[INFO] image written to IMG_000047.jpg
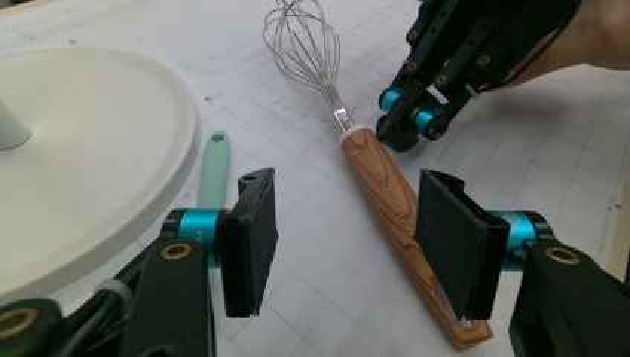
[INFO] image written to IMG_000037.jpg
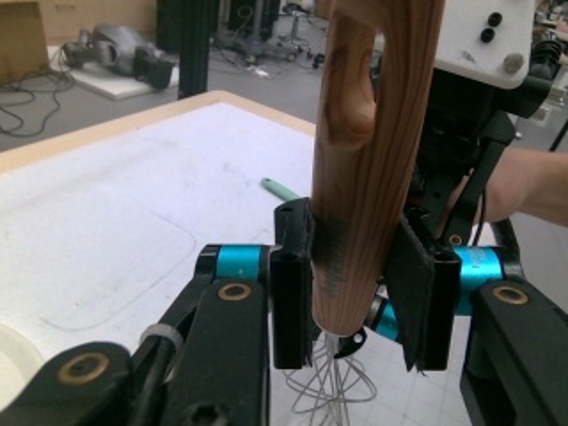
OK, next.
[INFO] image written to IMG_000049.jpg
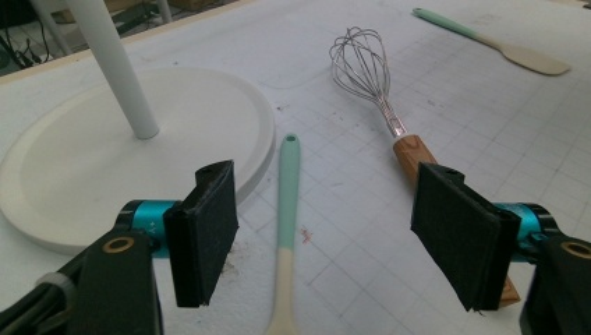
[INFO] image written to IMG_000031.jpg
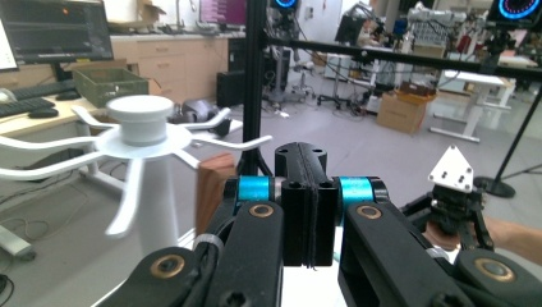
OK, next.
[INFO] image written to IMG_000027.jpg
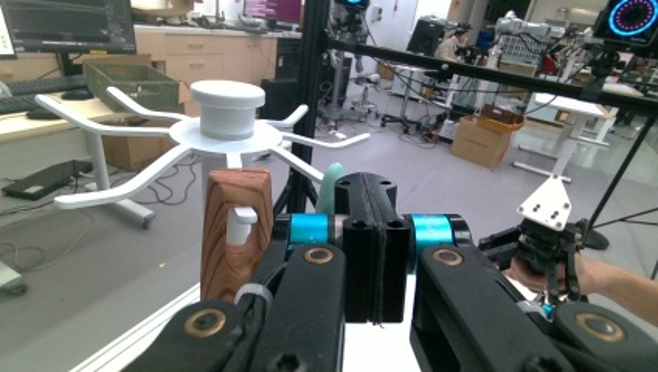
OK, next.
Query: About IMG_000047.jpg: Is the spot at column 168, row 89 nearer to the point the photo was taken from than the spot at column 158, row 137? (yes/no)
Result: No
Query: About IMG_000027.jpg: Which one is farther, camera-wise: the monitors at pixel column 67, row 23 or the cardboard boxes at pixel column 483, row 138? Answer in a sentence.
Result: Between the monitors at pixel column 67, row 23 and the cardboard boxes at pixel column 483, row 138, the more distant from the lens is the cardboard boxes.
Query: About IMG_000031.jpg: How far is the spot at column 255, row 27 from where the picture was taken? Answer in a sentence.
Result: Measured from the camera, the spot at column 255, row 27 is 53.7 inches away.
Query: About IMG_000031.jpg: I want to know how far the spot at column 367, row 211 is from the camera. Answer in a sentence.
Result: The spot at column 367, row 211 lies at roughly 2.8 inches from the camera.
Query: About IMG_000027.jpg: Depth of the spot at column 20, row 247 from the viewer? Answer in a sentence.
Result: Measured from the camera, the spot at column 20, row 247 is 58.6 inches away.
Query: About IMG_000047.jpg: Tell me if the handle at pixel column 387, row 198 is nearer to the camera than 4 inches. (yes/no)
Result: No
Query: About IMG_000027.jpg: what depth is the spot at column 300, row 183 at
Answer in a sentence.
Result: From the lens, the spot at column 300, row 183 is about 66.6 inches away.
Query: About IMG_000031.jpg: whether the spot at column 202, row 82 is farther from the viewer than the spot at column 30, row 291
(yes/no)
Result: Yes
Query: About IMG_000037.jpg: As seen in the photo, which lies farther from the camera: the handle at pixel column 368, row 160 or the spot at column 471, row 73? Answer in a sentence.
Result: Of the handle at pixel column 368, row 160 and the spot at column 471, row 73, the one sitting further away is the spot at column 471, row 73.
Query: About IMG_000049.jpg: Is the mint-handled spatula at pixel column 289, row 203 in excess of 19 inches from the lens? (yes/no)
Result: No
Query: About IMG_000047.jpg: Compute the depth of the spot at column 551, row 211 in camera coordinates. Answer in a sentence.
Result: The distance from the camera to the spot at column 551, row 211 is 7.3 inches.
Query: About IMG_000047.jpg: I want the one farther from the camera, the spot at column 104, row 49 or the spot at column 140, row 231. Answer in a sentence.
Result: Depth comparison of the spot at column 104, row 49 and the spot at column 140, row 231: the farther is the spot at column 104, row 49.
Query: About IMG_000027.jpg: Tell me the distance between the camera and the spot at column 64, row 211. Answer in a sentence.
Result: The camera is separated from the spot at column 64, row 211 by 68.7 inches.
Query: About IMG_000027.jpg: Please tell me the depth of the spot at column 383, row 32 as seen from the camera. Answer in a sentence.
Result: In camera coordinates, the spot at column 383, row 32 has a depth of 188.1 inches.
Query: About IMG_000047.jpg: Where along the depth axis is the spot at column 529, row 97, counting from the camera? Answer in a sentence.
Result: The depth of the spot at column 529, row 97 is 10.1 inches.
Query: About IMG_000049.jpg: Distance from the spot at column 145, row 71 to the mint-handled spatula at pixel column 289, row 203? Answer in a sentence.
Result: As the crow flies, the mint-handled spatula at pixel column 289, row 203 to the spot at column 145, row 71 is 8.8 inches.
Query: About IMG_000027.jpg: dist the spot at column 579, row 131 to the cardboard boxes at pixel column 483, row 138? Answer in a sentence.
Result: A string stretched from the spot at column 579, row 131 to the cardboard boxes at pixel column 483, row 138 would measure 34.5 inches.
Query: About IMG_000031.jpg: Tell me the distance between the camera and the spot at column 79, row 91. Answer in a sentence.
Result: The spot at column 79, row 91 is at a depth of 59.2 inches.
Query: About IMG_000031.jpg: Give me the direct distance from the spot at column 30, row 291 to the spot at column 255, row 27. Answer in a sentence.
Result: A string stretched from the spot at column 30, row 291 to the spot at column 255, row 27 would measure 60.3 inches.
